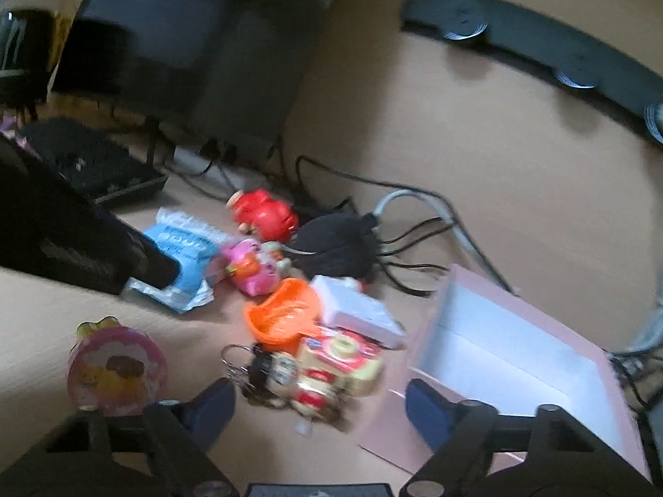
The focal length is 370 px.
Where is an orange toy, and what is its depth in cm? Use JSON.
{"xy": [283, 313], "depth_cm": 25.3}
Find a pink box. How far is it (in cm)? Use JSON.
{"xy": [524, 367], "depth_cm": 31.9}
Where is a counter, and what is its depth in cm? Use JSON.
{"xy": [23, 359], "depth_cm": 16.3}
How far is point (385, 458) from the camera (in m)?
0.195
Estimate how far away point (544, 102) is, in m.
0.305
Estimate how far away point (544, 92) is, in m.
0.301
